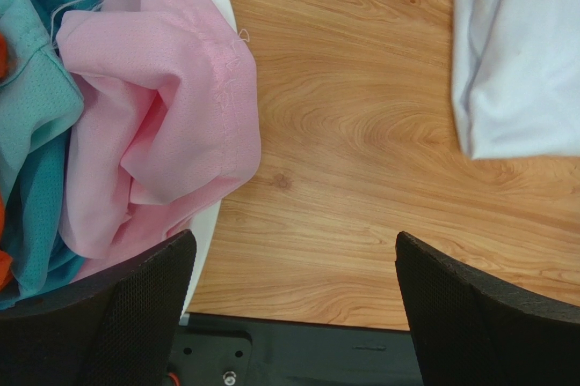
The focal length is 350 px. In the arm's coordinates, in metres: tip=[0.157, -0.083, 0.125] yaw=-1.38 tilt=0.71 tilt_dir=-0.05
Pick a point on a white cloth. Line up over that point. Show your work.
White cloth: pixel (543, 76)
Going straight down, the gripper lands at: (262, 192)
Gap right in the image ≈ 0.225 m
Gap up in the image ≈ 0.093 m
Image right, in the arm's axes = (cos(yaw), sin(yaw)) = (cos(-1.38), sin(-1.38)) = (0.190, -0.982)
Image up, in the arm's axes = (-sin(yaw), cos(yaw)) = (0.982, 0.190)
Move = gap right · image right + gap up · image up = 0.225 · (0.190, -0.982) + 0.093 · (0.982, 0.190) = (0.134, -0.203) m
Goal = tip + move = (0.157, -0.083) + (0.134, -0.203) = (0.291, -0.286) m
Distance to move = √(0.134² + (-0.203)²) = 0.243 m
Lined up before moving (within 0.02 m)? 0.243 ≥ 0.02, so no
